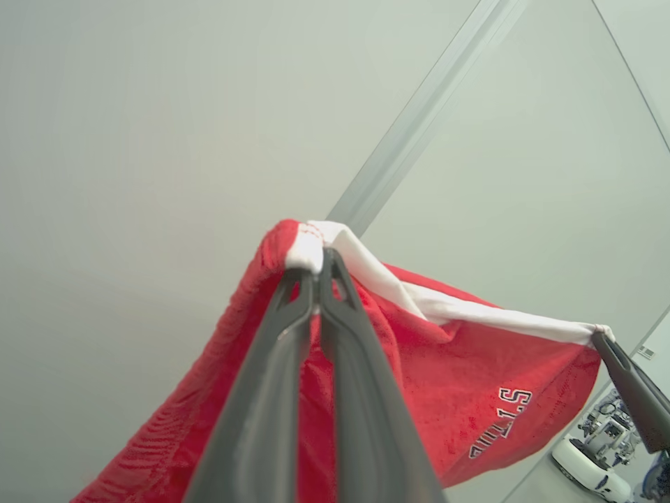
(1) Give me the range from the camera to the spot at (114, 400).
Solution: About 0.461 metres
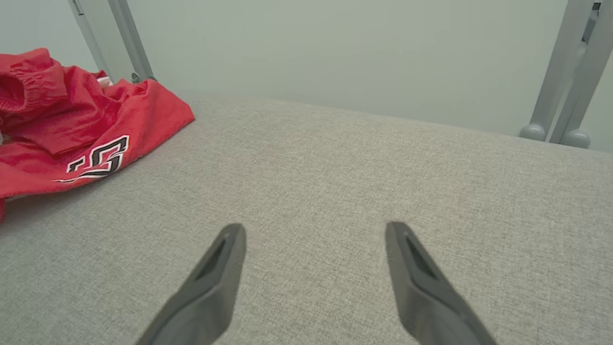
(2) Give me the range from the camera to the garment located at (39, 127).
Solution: About 0.346 metres
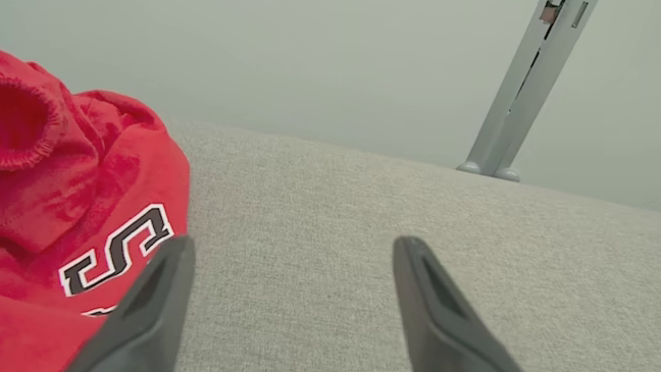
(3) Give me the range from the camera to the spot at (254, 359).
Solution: About 0.228 metres
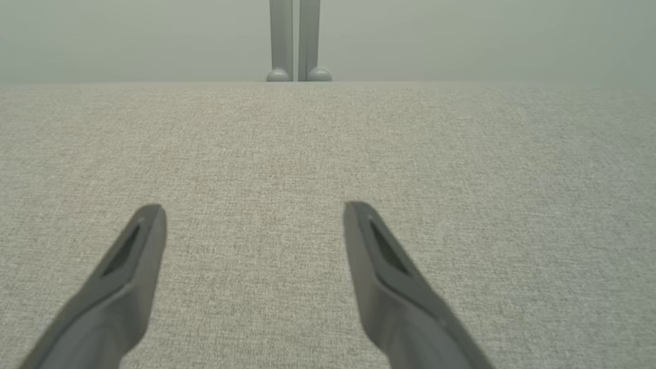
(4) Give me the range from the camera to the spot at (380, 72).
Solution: About 0.782 metres
